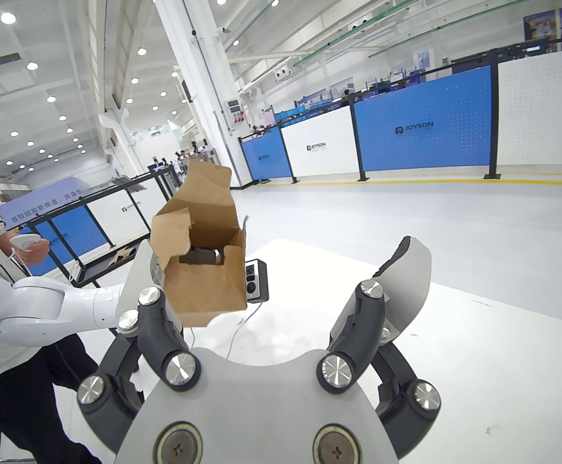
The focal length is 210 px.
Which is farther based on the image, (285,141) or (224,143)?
(224,143)

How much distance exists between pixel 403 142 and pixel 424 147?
0.797 feet

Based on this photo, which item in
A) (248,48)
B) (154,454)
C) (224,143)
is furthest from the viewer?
(248,48)

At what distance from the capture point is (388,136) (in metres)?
2.548

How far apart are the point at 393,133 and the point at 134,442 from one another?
10.374 feet

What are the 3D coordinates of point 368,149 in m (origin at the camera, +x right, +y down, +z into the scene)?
(1.389, -1.097, 2.815)

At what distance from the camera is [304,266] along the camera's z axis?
2.131 ft

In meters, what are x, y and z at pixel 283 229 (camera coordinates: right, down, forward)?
(0.179, 0.003, 2.469)

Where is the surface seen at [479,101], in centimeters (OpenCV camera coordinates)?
(202.5, -121.7, 177.2)

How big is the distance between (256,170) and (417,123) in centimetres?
302.9

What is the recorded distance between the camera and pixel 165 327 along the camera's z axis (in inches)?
3.00

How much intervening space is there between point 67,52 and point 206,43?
239.9 cm

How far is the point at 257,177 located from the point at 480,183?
12.014 ft

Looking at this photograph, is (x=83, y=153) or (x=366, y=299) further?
(x=83, y=153)

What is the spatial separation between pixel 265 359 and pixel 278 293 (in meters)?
0.180

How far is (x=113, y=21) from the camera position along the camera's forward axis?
3.139 m

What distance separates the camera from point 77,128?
4.952m

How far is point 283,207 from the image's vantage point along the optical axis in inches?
121.93

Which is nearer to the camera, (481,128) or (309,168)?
(481,128)

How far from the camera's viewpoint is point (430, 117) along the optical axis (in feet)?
7.009

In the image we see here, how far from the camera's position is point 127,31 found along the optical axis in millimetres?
3386

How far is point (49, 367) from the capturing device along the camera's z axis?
25.96 inches

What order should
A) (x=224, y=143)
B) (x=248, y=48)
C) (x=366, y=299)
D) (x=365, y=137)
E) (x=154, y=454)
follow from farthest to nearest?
(x=248, y=48) → (x=224, y=143) → (x=365, y=137) → (x=366, y=299) → (x=154, y=454)
